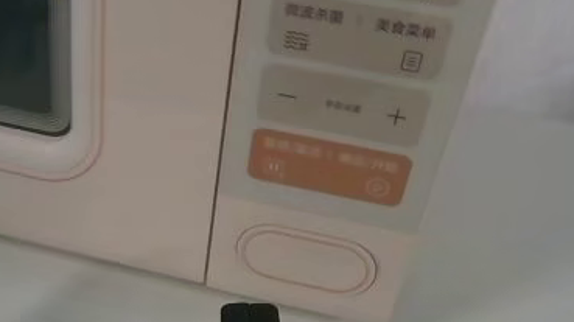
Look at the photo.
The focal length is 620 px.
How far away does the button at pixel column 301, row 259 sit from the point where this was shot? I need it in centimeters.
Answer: Its depth is about 25 cm.
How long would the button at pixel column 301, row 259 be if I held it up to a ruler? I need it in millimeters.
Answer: About 57 mm.
